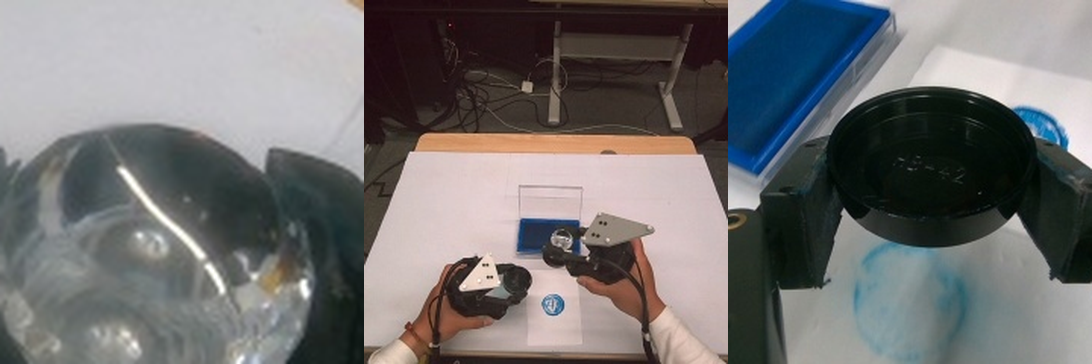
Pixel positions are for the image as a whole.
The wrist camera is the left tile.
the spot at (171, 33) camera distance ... 46 cm
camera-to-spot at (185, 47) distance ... 45 cm
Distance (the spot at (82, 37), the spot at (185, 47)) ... 6 cm
